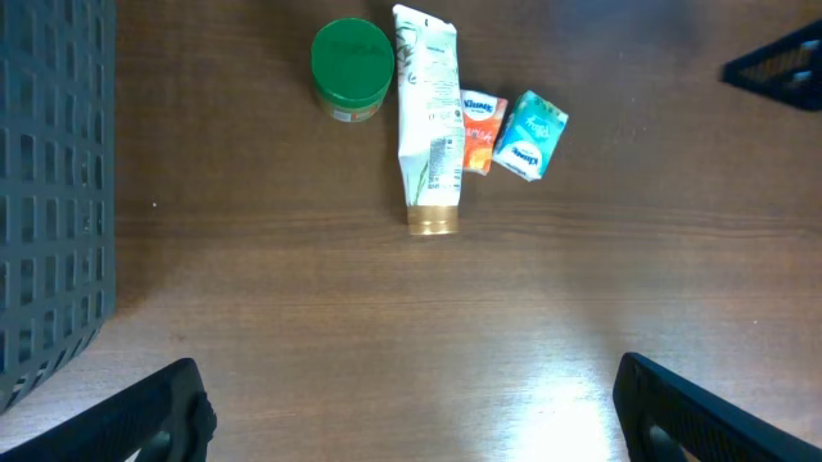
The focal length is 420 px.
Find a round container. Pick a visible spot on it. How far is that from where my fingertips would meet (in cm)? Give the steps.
Where the fingertips would meet: pixel (408, 379), depth ≈ 9.5 cm
Round container: pixel (352, 51), depth ≈ 32.8 cm
Forward = object depth − fingertip depth = 32.8 − 9.5 = 23.3 cm
Right of the fingertips ≈ -4.7 cm
Down from the fingertips ≈ -17.6 cm
Straight-line distance = √(forward² + right² + down²) = √(23.3² + (-4.7)² + (-17.6)²) = 29.6 cm
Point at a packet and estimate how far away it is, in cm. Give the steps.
Location: (483, 107)
Edges: (464, 170), (485, 96)
Apparent size = √((485 − 464)² + (170 − 96)²) = 77 px
Physical size ≈ 7.6 cm
Depth = focal length × physical size ÷ apparent size = 420 × 7.6 ÷ 77 = 41.5 cm
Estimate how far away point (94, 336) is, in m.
0.35
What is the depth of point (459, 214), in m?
0.43
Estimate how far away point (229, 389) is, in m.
0.40
